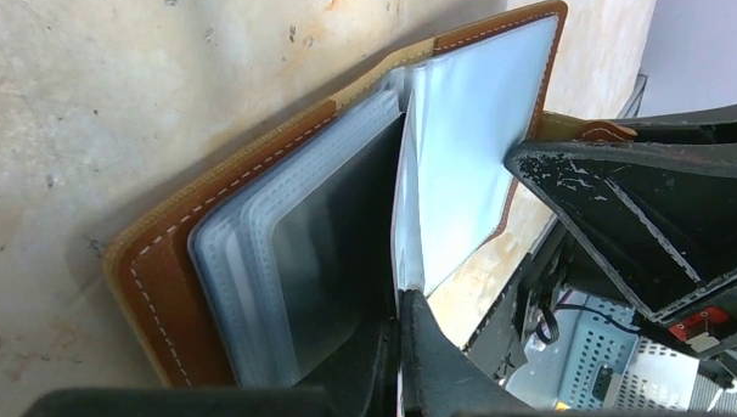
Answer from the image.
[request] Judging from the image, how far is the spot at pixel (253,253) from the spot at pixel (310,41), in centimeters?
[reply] 4.6
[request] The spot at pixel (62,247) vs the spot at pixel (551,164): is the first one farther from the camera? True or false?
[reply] False
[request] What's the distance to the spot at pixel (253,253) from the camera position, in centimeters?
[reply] 9.9
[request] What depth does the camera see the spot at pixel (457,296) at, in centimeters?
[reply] 25.0
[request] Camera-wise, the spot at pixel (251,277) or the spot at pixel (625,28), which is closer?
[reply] spot at pixel (251,277)
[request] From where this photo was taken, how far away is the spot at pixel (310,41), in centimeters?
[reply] 11.3
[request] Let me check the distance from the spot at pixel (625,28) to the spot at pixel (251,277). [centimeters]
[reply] 42.5
